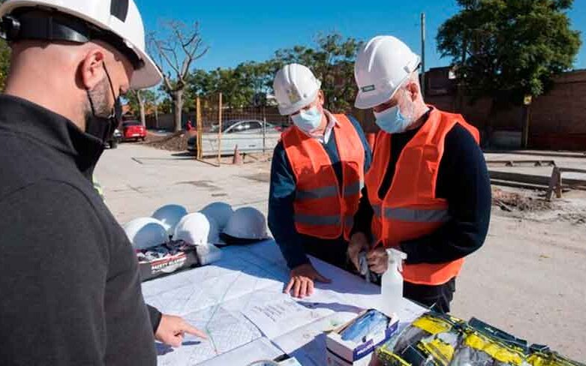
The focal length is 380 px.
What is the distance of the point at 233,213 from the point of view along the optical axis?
105 inches

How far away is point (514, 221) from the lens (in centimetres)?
591

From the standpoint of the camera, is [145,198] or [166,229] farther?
[145,198]

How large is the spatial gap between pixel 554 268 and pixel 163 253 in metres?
4.19

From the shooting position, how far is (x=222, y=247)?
2.46 metres

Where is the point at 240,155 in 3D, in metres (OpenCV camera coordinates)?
(-2.12, -1.11, 15.28)

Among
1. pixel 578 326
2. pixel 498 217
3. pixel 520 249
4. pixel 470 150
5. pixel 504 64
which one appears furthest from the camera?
pixel 504 64

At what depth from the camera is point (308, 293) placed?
5.82 ft

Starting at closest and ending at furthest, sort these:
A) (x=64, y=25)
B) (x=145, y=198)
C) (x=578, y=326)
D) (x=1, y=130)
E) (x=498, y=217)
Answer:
(x=1, y=130), (x=64, y=25), (x=578, y=326), (x=498, y=217), (x=145, y=198)

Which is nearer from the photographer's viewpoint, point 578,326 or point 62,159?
point 62,159

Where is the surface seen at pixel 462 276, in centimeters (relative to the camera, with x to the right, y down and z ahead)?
(181, 100, 403)

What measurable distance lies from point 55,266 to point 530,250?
537cm

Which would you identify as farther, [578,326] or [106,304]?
[578,326]

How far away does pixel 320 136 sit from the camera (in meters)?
2.33

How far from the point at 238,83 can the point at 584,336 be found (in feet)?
130

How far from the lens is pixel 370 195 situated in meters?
1.93

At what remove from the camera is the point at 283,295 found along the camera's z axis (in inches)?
70.5

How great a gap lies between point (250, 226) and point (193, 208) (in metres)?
5.03

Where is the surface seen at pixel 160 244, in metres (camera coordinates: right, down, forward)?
(-0.79, 0.37, 2.27)

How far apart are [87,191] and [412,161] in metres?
1.33

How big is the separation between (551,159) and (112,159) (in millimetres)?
16962

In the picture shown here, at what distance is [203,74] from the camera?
4202 centimetres

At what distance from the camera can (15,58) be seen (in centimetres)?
80
